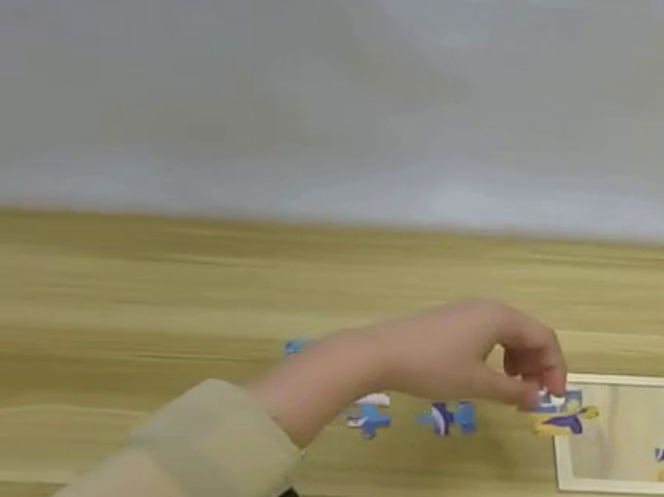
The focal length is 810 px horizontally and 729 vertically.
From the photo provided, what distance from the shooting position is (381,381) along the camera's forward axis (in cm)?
42.0

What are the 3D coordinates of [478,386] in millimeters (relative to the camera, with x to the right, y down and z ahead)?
(83, 87, 448)

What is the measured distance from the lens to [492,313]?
1.498 ft

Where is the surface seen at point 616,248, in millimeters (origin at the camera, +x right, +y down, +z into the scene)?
(259, 0, 707)

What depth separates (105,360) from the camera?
0.647 metres

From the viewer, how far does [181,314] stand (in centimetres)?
68.2

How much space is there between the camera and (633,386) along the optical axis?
1.923 feet

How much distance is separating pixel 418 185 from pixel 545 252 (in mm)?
132

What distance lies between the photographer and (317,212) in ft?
2.402

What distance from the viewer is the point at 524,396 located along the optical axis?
18.45 inches

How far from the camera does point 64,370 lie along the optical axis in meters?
0.638

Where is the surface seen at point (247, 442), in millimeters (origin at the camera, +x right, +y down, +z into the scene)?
(-36, 97, 372)

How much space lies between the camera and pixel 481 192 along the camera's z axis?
0.714m
